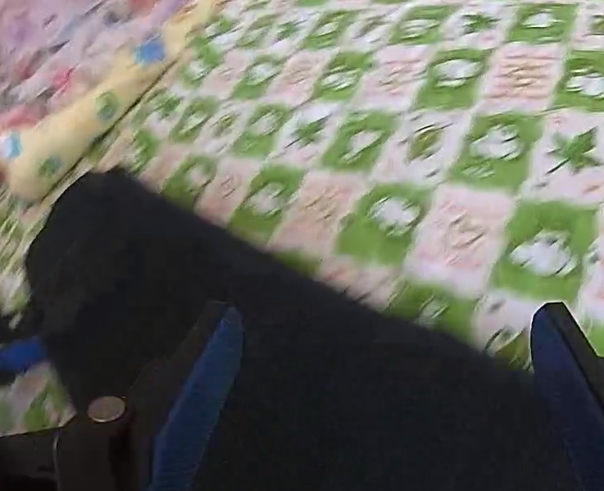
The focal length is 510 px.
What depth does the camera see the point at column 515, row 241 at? 20.1 cm
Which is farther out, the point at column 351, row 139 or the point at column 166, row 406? the point at column 351, row 139
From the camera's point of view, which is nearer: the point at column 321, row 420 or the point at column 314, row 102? the point at column 321, row 420
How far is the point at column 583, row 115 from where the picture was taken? 20.7 cm
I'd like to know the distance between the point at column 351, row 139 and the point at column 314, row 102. 4.9 cm
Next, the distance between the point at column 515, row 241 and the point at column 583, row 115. 7.4 cm
